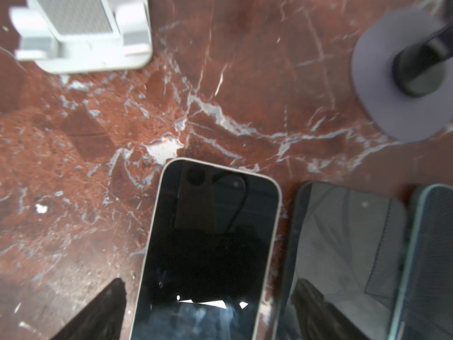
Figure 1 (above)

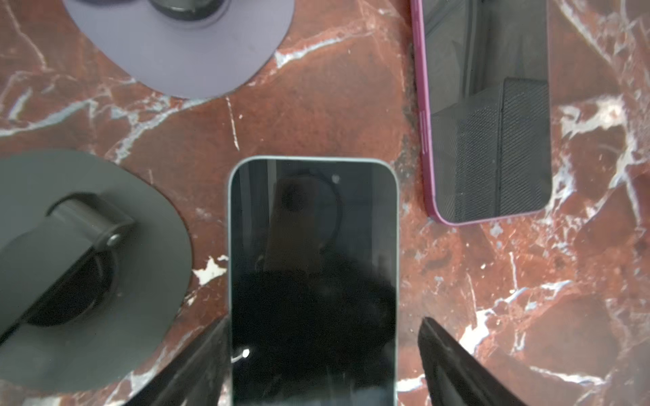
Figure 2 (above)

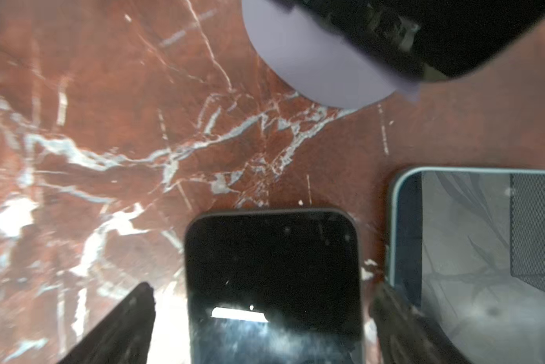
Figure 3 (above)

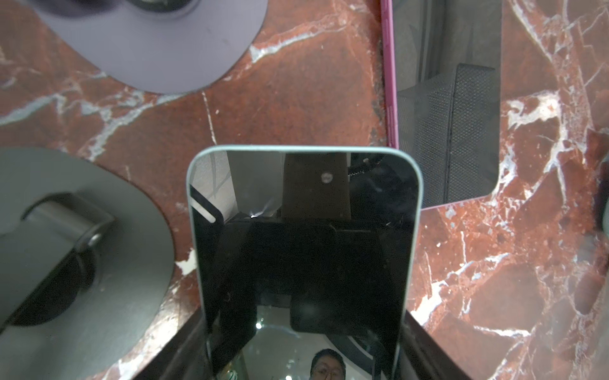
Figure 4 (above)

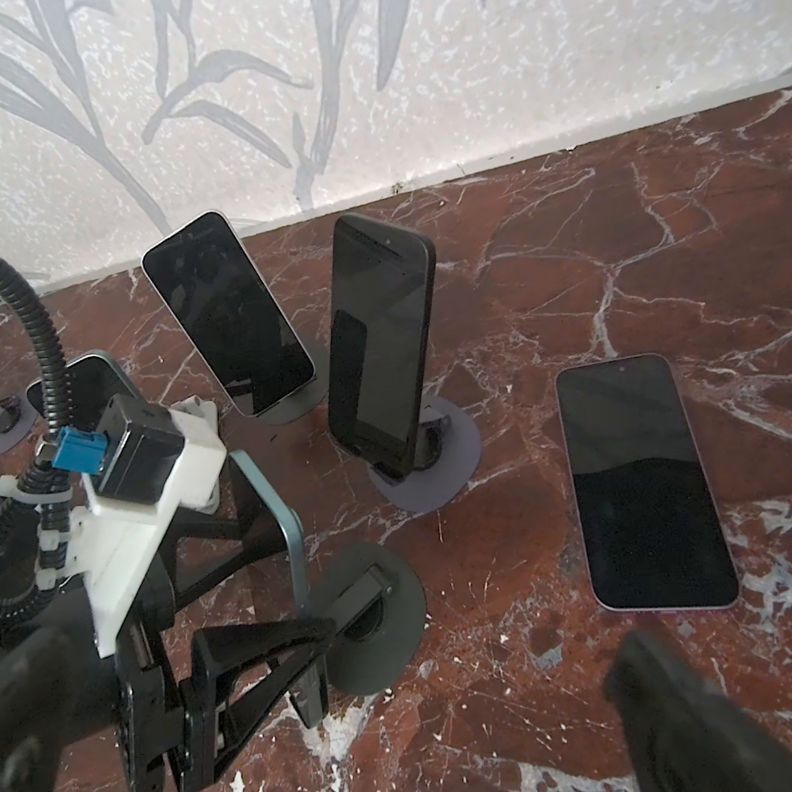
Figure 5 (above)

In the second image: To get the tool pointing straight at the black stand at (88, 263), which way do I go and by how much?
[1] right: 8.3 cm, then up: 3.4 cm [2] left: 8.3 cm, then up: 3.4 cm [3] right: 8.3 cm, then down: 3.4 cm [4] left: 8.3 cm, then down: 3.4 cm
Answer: 2
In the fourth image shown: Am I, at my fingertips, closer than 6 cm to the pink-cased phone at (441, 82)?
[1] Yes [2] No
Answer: 2
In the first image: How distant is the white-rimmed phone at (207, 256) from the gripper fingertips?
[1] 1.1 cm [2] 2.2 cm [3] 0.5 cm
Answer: 2
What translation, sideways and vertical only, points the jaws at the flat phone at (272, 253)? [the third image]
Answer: right: 0.4 cm, then up: 0.3 cm
